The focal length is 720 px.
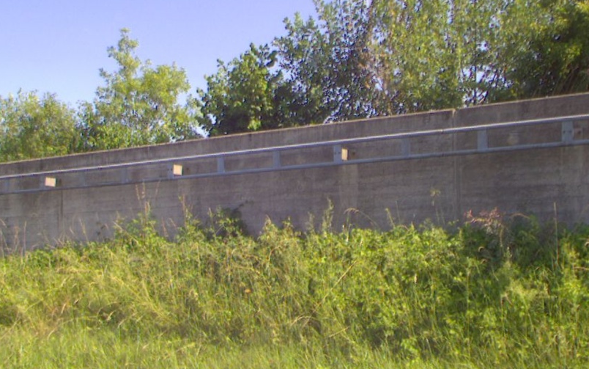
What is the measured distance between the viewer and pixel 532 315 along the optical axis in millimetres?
6542

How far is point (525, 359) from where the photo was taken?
6313 millimetres

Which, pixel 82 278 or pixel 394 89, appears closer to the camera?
pixel 82 278

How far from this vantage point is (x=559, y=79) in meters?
9.42

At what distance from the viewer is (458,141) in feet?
27.0

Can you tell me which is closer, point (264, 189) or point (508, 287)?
point (508, 287)

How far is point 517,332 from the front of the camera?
6.56m

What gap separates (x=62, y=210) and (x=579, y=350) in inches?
311

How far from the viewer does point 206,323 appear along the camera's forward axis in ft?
26.3

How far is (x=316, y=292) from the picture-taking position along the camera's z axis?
7.85m

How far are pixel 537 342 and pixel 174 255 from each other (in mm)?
4412

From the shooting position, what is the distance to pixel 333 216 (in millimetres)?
8874

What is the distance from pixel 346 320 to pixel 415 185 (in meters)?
1.96

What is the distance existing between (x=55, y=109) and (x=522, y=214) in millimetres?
8276

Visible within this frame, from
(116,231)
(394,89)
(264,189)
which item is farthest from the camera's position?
(394,89)

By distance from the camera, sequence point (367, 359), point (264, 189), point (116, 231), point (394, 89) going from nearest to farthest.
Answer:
point (367, 359)
point (264, 189)
point (116, 231)
point (394, 89)

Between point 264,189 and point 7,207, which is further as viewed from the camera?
point 7,207

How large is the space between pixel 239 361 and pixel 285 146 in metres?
2.98

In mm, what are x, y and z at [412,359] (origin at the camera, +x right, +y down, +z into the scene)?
(1100, 1564, 6696)

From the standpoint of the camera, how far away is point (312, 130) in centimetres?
1118

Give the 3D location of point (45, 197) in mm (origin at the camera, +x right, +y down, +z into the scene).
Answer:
(-4011, 193, 11312)

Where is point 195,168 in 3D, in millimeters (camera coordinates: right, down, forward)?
(-1389, -208, 9942)

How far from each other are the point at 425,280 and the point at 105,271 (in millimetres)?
4474
